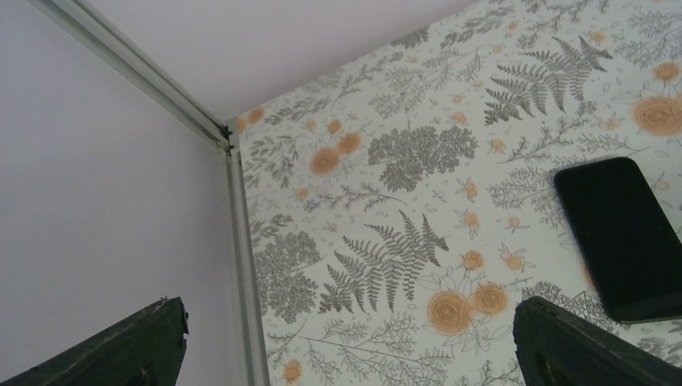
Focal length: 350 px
Guess how far the surface at (465, 129) is from the lens.
About 0.413 meters.
I want to know how far the surface at (274, 119) is from the camera.
Looks like 0.526 meters.
Find the distance between the surface at (599, 39) and the camera.
About 0.401 meters.
Measure how far the surface at (398, 222) and the surface at (465, 129) are from each other.
Close to 0.138 meters.
Estimate how far from the lens the surface at (274, 354) is.
Roughly 0.378 meters.
The surface at (142, 225) and the surface at (468, 94): which is further from the camera?
The more distant is the surface at (468, 94).
